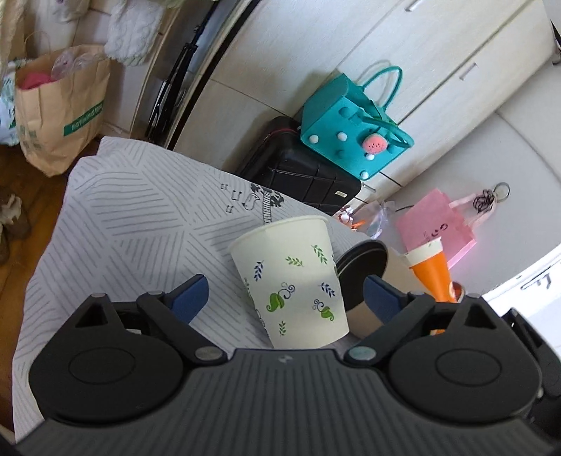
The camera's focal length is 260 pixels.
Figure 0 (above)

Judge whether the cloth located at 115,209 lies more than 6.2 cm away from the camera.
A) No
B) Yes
B

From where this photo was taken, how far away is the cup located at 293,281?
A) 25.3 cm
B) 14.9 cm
B

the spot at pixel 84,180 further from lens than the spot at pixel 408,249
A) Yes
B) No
B

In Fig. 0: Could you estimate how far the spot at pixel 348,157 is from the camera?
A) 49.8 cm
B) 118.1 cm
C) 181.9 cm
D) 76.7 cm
D

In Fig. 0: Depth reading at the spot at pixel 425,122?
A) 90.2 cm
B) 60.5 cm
A

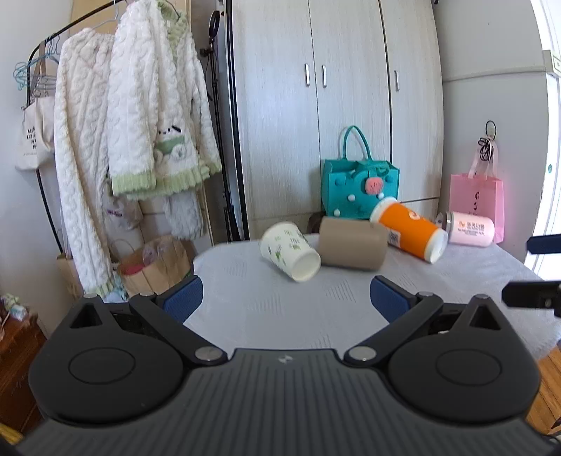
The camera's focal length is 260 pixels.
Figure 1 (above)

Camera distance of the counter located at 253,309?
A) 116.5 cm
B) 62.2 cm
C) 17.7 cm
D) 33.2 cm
D

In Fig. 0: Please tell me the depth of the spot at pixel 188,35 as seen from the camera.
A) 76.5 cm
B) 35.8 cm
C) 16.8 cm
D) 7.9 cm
A

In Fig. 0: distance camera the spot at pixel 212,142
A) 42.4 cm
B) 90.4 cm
B

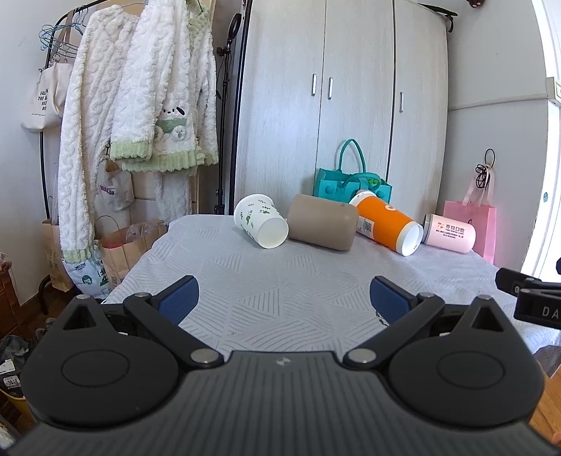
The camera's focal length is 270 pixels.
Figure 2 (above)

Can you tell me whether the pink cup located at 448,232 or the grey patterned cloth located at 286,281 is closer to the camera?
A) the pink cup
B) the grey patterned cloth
B

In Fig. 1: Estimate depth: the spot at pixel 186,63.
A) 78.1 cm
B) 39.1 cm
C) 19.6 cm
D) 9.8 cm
A

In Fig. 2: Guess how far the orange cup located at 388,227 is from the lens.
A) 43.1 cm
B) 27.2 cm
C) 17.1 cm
A

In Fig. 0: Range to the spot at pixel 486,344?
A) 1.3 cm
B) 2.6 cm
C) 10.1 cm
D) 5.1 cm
D

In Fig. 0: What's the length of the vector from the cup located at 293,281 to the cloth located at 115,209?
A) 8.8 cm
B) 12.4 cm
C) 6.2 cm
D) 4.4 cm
B

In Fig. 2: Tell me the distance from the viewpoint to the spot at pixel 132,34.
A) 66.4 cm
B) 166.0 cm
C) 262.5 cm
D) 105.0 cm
A

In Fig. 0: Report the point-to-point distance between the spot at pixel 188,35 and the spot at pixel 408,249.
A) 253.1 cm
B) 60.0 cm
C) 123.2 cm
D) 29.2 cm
C

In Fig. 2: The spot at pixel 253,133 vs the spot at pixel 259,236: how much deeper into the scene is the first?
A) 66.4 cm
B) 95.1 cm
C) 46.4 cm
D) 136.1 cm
A

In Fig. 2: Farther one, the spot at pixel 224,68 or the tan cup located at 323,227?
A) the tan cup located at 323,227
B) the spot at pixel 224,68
B

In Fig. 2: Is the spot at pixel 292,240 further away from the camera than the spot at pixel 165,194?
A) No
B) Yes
A

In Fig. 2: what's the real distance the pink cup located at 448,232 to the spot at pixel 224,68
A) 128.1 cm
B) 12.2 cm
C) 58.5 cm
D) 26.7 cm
A

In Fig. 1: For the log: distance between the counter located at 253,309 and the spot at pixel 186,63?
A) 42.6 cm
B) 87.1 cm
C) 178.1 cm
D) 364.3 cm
B

